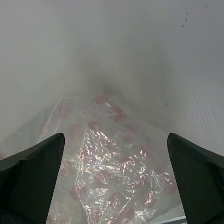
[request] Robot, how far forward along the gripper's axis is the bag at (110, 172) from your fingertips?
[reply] 4.4 centimetres
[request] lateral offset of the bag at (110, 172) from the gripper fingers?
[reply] 0.9 centimetres to the left
